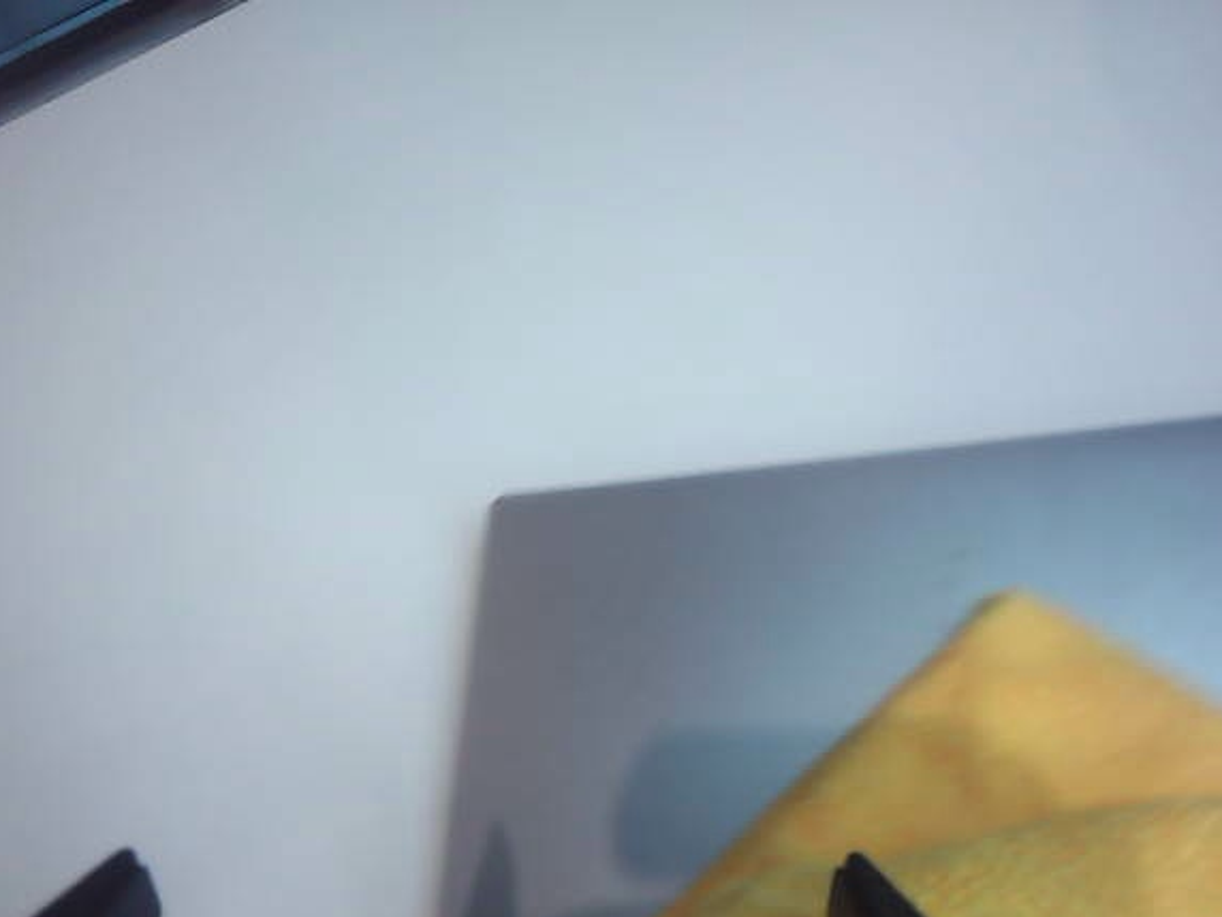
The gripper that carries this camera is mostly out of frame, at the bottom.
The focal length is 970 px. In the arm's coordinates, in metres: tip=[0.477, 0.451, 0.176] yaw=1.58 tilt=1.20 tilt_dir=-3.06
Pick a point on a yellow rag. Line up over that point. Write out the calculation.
Yellow rag: at (1054, 800)
Spot straight below the gripper: below the picture
Offset right in the picture ~ 0.077 m
Offset up in the picture ~ 0.037 m
Picture right, in the arm's axes = (cos(yaw), sin(yaw)) = (cos(1.58), sin(1.58)) = (-0.009, 1.000)
Picture up, in the arm's axes = (-sin(yaw), cos(yaw)) = (-1.000, -0.009)
Move = offset right * picture right + offset up * picture up = 0.077 * (-0.009, 1.000) + 0.037 * (-1.000, -0.009) = (-0.038, 0.077) m
Goal = tip + move = (0.477, 0.451) + (-0.038, 0.077) = (0.439, 0.528) m
Length of the move = sqrt((-0.038)**2 + 0.077**2) = 0.086 m
Already lined up (within 0.02 m)? 0.086 >= 0.02, so no
